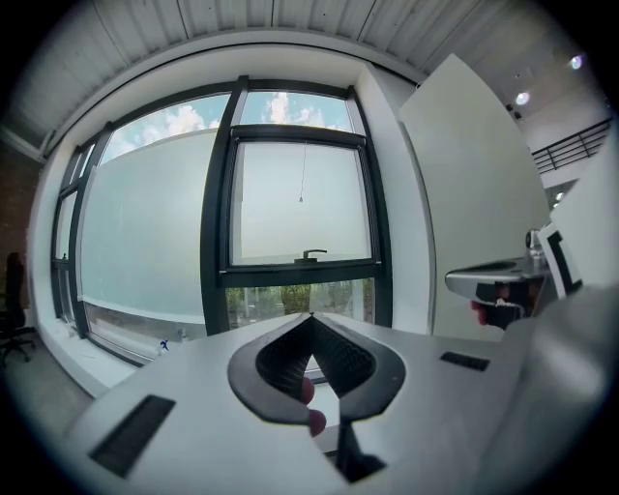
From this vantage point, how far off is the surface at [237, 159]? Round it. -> Roughly 72 cm
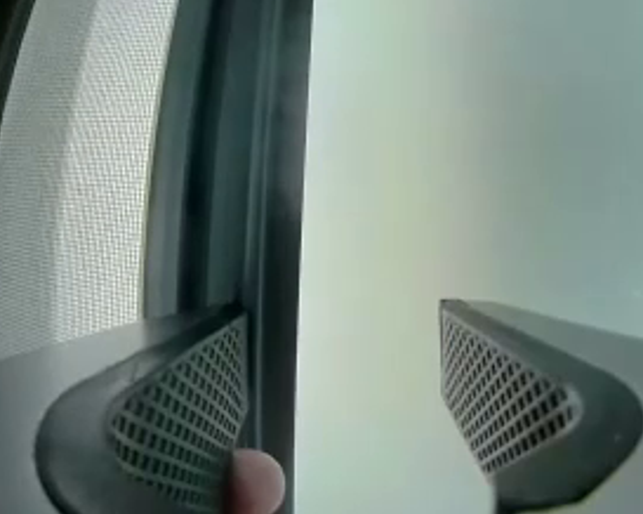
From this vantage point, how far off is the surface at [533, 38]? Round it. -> Roughly 15 cm
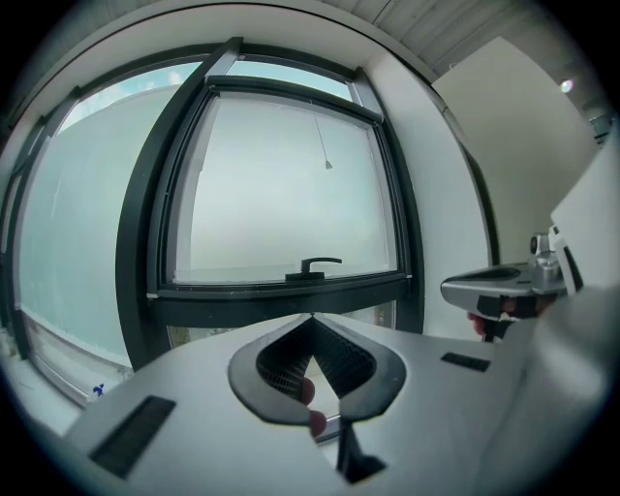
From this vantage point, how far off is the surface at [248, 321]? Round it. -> Roughly 32 cm
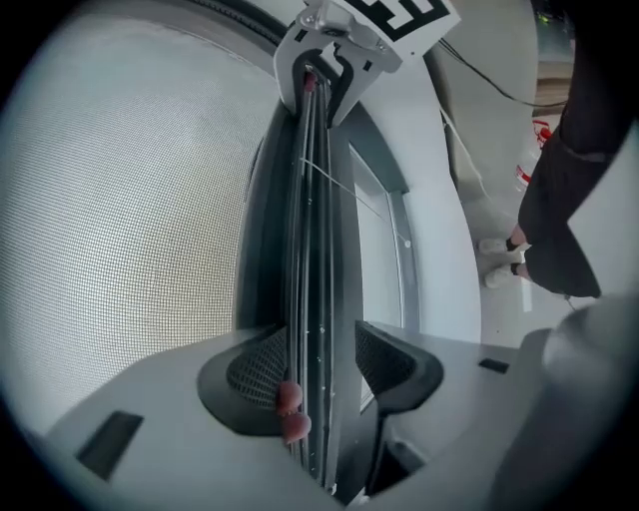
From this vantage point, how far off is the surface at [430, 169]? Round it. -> Roughly 62 cm
